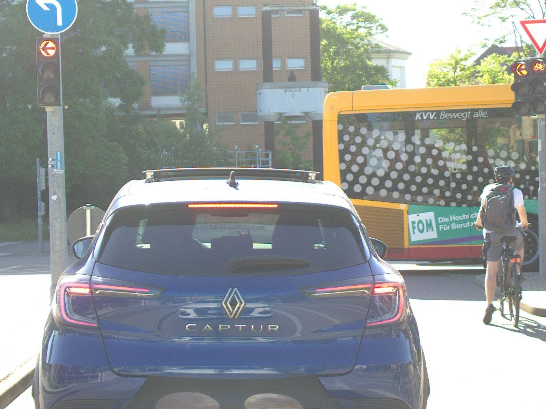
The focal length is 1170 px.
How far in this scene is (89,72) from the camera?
2113 inches

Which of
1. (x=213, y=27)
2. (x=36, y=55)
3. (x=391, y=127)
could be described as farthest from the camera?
(x=213, y=27)

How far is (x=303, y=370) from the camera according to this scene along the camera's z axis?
16.0 ft

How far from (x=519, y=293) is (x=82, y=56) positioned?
43.5 metres

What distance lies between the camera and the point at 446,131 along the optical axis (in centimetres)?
2195

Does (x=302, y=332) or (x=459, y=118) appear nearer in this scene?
(x=302, y=332)

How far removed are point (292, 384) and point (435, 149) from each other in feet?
48.5

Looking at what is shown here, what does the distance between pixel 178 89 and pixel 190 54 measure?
249 centimetres

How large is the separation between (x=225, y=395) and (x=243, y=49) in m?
75.3

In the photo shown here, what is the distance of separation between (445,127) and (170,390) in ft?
57.0

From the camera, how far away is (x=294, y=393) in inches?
191

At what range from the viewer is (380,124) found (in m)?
21.9

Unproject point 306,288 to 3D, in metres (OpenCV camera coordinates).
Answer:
(0.14, 0.35, 4.95)

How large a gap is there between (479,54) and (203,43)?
19.2 m

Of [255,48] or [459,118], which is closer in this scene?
[459,118]

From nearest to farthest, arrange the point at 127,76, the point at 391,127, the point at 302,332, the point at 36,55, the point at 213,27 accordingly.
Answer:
the point at 302,332, the point at 391,127, the point at 36,55, the point at 127,76, the point at 213,27

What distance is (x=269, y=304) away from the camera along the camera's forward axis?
16.0ft

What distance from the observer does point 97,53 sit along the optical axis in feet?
179

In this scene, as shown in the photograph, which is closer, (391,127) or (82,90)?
(391,127)

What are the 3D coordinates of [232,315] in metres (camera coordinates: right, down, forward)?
(-0.16, 0.45, 4.80)

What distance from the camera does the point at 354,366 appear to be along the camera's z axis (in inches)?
192

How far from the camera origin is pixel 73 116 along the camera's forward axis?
5232 centimetres

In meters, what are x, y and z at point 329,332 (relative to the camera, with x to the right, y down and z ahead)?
(0.23, 0.53, 4.86)
